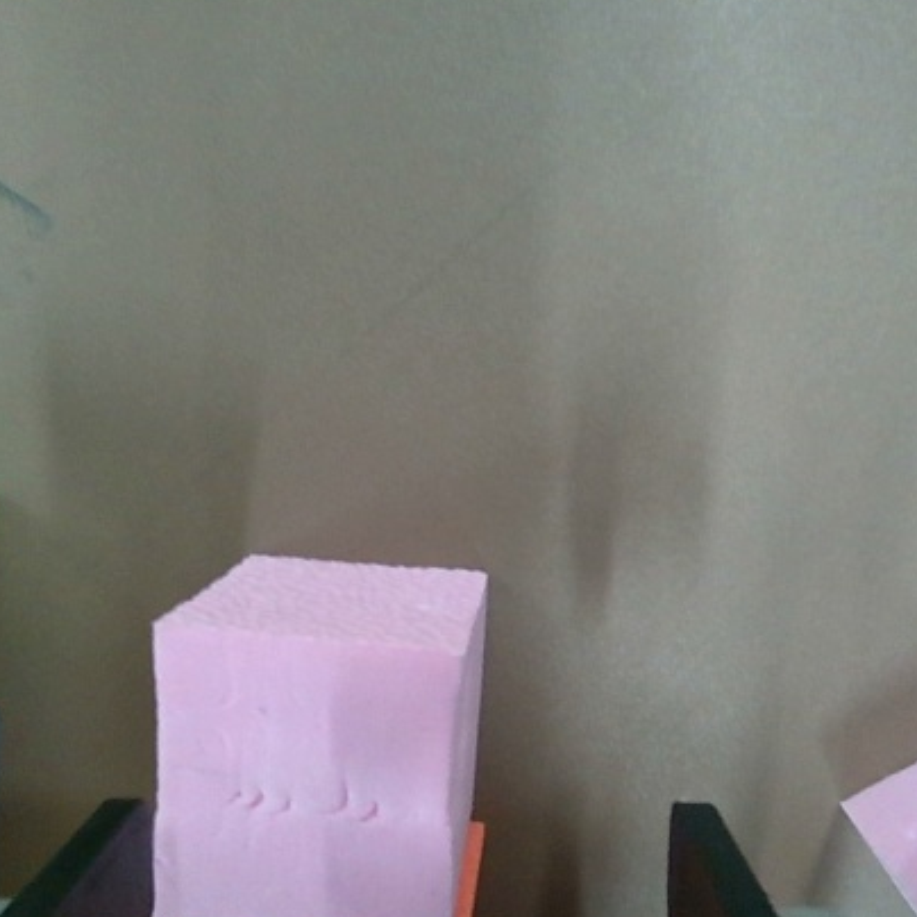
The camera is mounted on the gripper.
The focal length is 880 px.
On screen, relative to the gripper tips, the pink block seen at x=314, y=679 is higher.
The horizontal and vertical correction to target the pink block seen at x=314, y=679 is 2 cm left and 3 cm up.
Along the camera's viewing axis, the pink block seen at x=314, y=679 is 16 cm out.
